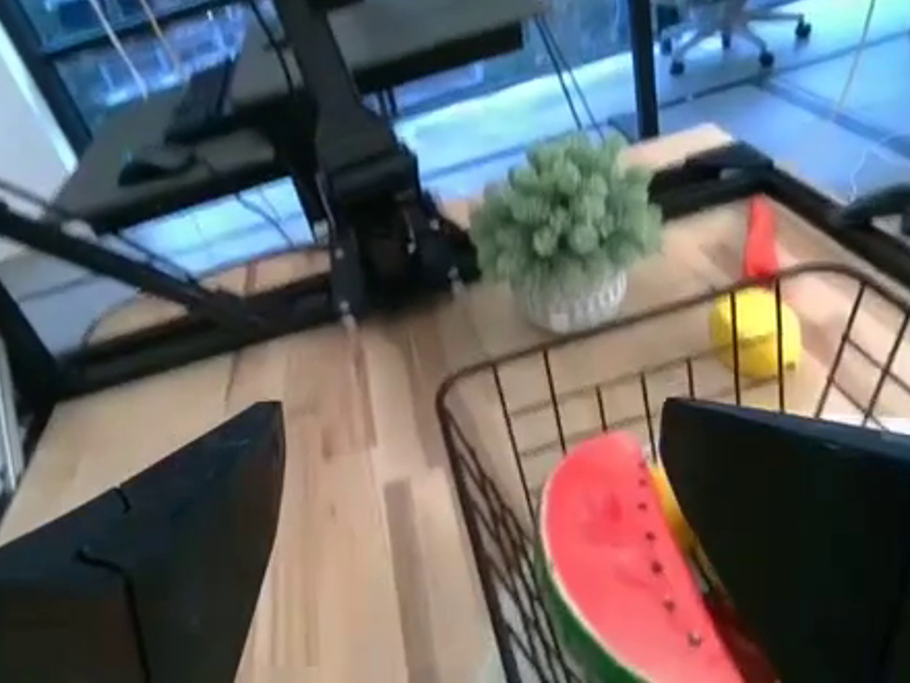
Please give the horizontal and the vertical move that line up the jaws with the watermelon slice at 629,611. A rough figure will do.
In the plane at right angles to the fingers, the tool must move to align with the watermelon slice at 629,611 by 8 centimetres to the right and 16 centimetres down.
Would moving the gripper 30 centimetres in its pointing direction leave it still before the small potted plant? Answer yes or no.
yes
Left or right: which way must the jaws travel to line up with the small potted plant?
Horizontally, the small potted plant is offset from the gripper to the right.
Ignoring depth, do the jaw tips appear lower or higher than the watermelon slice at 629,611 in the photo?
The jaw tips are higher in the photo.
